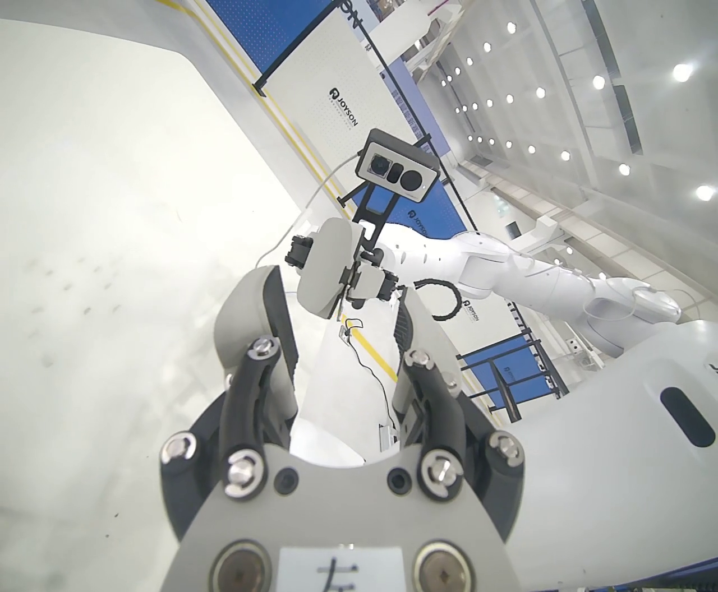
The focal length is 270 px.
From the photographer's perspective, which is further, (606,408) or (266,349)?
(606,408)

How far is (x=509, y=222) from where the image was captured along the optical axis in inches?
244.58

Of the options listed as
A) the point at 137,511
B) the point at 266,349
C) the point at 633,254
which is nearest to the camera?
the point at 266,349

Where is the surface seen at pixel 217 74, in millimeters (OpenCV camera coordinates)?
(-1030, -1728, 1997)

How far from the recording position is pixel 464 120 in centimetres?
632.7

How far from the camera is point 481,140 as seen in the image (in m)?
6.499

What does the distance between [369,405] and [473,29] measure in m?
7.429

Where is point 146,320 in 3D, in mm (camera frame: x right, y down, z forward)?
(-200, 24, 258)

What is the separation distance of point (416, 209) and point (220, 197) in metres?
2.642

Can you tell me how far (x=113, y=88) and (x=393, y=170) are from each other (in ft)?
1.348

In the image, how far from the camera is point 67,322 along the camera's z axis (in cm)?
20.3

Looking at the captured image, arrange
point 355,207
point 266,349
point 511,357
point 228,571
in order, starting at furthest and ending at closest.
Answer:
point 511,357
point 355,207
point 266,349
point 228,571

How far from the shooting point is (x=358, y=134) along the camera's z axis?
8.176 ft

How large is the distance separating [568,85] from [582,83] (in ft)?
0.967

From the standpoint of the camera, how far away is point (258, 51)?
2.229 m

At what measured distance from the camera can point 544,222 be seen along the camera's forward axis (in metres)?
5.449

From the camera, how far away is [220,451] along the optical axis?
2.55 inches

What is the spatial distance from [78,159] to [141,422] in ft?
0.903

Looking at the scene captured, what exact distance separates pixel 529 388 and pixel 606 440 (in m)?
3.406

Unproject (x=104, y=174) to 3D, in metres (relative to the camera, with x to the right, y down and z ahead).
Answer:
(-0.269, -0.134, 0.278)

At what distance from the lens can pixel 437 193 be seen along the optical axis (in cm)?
267.5

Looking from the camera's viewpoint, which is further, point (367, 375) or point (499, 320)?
point (499, 320)

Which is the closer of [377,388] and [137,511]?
[137,511]
